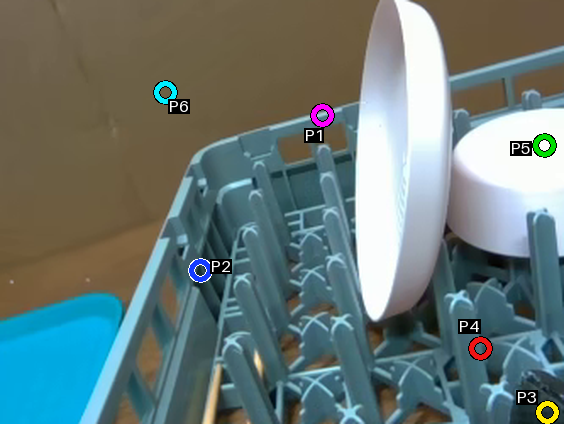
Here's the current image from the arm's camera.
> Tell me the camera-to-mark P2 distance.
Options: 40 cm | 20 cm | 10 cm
40 cm
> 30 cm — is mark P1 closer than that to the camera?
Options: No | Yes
No
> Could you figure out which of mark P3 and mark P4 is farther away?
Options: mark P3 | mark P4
mark P4
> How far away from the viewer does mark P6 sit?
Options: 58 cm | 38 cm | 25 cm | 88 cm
58 cm
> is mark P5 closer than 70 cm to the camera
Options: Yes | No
Yes
